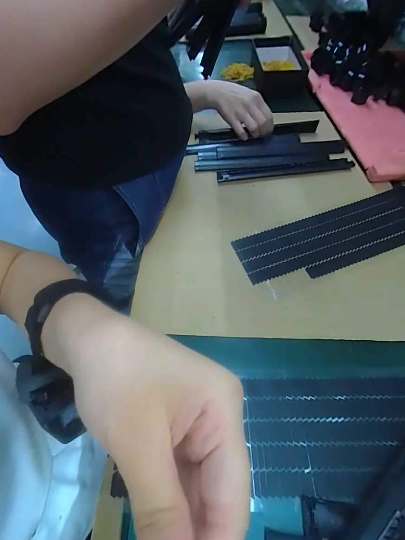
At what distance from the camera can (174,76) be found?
1.120ft

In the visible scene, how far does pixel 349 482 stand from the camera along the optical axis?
0.24 meters

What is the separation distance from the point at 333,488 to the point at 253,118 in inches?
20.47

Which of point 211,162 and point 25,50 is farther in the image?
point 211,162

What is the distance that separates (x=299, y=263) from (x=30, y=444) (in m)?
0.34

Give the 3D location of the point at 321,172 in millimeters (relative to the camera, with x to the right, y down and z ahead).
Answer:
(205, -168, 476)

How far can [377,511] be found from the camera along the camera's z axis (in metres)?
0.22

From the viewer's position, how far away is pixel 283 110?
0.60 meters

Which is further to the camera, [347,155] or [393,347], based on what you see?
[347,155]

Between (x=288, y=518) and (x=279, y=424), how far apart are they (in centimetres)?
6.8

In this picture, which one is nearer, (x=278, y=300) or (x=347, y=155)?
(x=278, y=300)

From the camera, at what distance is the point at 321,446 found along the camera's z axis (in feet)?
0.85

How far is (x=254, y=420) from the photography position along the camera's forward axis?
0.896ft

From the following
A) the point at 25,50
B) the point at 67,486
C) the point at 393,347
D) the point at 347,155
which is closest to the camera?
the point at 25,50

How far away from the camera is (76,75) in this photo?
0.18m

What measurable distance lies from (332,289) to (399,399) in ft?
0.43

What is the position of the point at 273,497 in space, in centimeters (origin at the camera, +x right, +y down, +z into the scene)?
(6.0, 19.5, 23.9)

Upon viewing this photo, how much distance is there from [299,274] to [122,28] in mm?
308

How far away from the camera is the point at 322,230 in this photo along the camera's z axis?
404 mm

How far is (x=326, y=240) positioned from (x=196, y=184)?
0.764 feet

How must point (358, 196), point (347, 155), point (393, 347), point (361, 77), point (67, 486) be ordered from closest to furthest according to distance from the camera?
point (67, 486)
point (393, 347)
point (358, 196)
point (347, 155)
point (361, 77)

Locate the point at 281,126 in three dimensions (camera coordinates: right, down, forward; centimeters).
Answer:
(15.5, -28.2, 53.8)

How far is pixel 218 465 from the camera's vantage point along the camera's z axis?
95 mm
